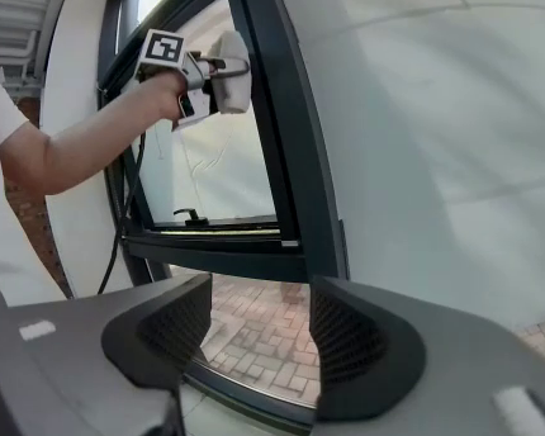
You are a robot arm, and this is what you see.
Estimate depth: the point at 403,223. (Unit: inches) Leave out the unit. 13.8
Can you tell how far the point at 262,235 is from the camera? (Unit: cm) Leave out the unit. 42.6
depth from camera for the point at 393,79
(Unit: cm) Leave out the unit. 26.5
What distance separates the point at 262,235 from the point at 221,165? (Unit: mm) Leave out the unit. 268
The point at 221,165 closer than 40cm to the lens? no
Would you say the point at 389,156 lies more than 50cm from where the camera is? no
